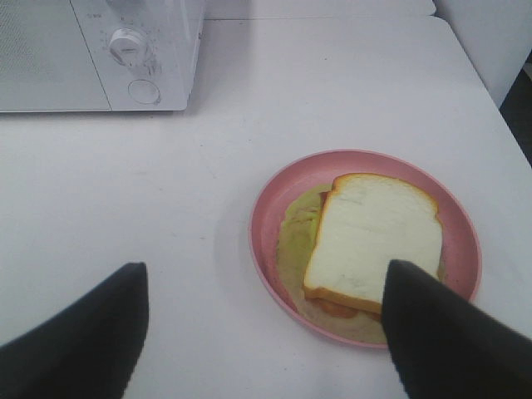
the soft white-bread sandwich at (374, 241) side-to-side offset from the jaws	0.097 m to the right.
TCP approach distance the round pink plate at (259, 225)	0.260 m.
